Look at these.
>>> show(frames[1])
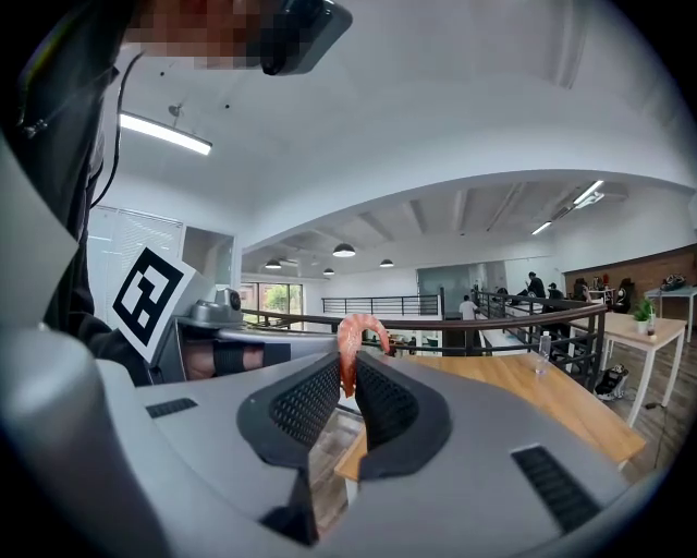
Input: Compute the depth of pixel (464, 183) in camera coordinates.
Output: 1.10 metres
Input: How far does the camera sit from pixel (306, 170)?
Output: 2.04 metres
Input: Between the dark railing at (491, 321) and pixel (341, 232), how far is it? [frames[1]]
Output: 5.08 metres
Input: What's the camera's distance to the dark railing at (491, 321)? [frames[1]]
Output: 0.96 metres
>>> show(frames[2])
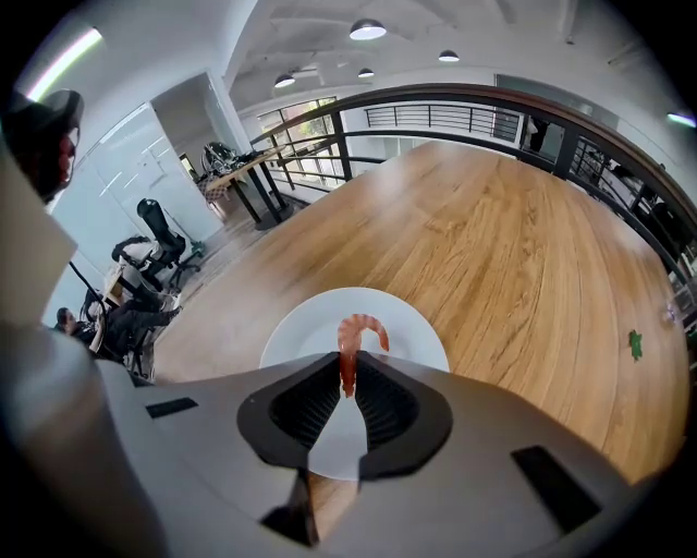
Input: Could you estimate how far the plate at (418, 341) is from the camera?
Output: 0.12 metres
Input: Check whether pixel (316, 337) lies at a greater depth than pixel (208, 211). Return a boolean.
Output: false
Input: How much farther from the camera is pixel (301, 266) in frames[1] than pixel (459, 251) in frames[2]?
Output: 6.33 metres
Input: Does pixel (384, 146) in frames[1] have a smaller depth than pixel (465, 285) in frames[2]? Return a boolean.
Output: false
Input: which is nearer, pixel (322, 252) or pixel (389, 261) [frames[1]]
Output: pixel (389, 261)
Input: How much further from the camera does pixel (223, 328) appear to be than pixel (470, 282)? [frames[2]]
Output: 0.03 metres
